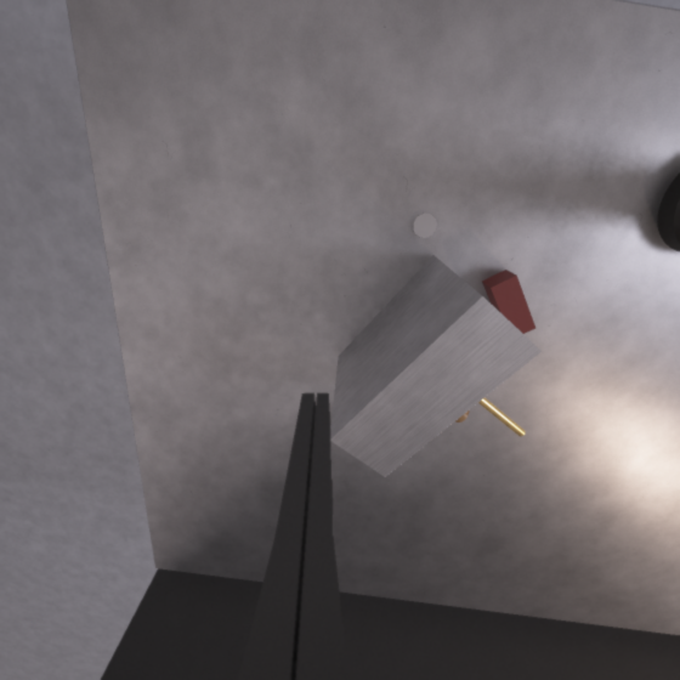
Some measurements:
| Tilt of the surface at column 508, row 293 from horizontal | 0 deg |
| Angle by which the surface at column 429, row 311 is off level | 90 deg |
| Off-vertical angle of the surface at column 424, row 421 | 90 deg |
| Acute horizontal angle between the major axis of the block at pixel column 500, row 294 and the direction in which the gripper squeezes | 61 deg |
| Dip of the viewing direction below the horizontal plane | 65 deg |
